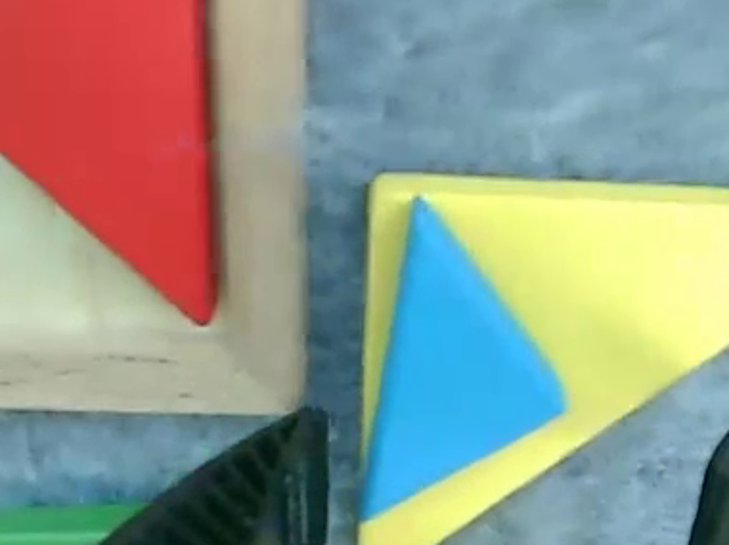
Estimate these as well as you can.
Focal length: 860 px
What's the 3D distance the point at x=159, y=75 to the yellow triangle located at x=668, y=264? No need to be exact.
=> 67 millimetres
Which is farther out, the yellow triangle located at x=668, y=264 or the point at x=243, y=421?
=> the point at x=243, y=421
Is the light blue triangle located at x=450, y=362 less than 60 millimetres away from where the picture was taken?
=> no
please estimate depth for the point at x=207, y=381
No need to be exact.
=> 123 millimetres
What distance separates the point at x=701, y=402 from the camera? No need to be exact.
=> 129 millimetres
